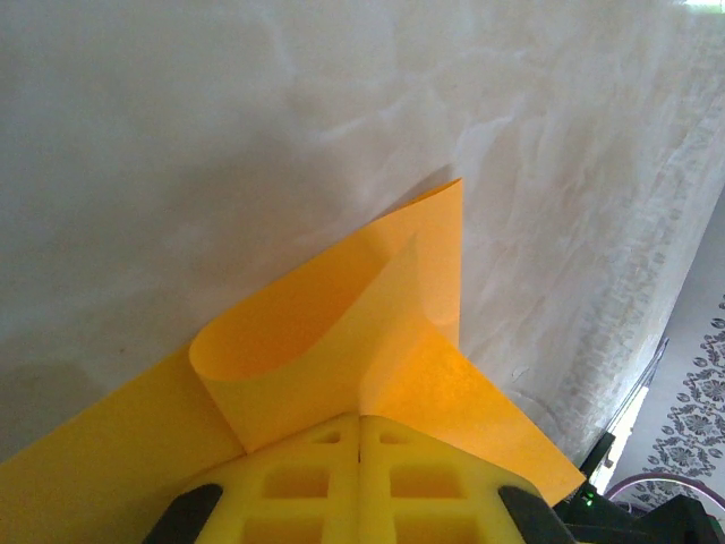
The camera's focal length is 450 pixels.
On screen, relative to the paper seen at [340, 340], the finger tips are lower.
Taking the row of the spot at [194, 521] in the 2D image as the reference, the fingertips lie above it.
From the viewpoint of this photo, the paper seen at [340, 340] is 8 cm away.
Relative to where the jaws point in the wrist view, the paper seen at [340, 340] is 3 cm up.
